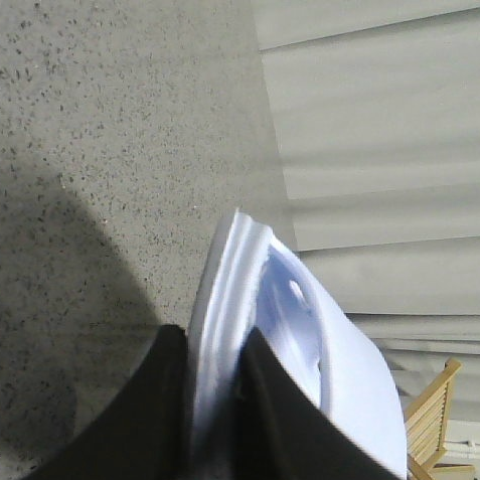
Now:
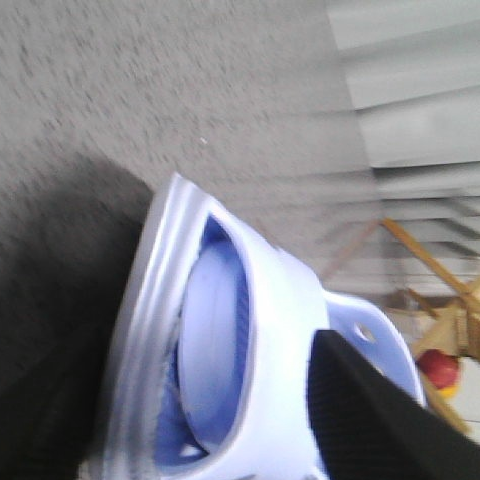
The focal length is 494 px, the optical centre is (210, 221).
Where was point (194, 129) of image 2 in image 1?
[191, 198]
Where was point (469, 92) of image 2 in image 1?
[388, 249]
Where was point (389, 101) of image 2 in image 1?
[326, 247]
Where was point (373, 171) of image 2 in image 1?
hidden
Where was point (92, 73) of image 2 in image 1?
[146, 137]
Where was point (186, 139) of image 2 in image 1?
[186, 202]
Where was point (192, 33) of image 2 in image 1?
[198, 140]
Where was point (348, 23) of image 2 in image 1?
[297, 179]
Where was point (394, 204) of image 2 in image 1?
hidden
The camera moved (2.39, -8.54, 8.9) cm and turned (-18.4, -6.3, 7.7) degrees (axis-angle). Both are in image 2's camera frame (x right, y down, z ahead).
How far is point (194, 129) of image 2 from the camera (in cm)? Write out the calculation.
Same point in image 1: (191, 198)
Lens distortion: small
With the camera's turn undone = (191, 198) rotated by (18.4, 6.3, -7.7) degrees = (232, 30)
Parallax in y = 30 − 129 = -99 px
Pixels from centre = 30 − 221 = -191 px
Depth = (focal length × move down − pixels from centre × move ahead) ÷ parallax = (494 × (-8.54) − (-191) × 8.9) ÷ (-99) = (-4218.76 − (-1699.9)) ÷ (-99) = -2518.86 ÷ (-99) = 25.4 cm
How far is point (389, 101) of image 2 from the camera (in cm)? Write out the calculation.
Same point in image 1: (326, 247)
Lens distortion: small
With the camera's turn undone = (326, 247) rotated by (18.4, 6.3, -7.7) degrees = (383, 62)
Parallax in y = 62 − 101 = -39 px
Pixels from centre = 62 − 221 = -159 px
Depth = (focal length × move down − pixels from centre × move ahead) ÷ parallax = (494 × (-8.54) − (-159) × 8.9) ÷ (-39) = (-4218.76 − (-1415.1)) ÷ (-39) = -2803.66 ÷ (-39) = 71.9 cm
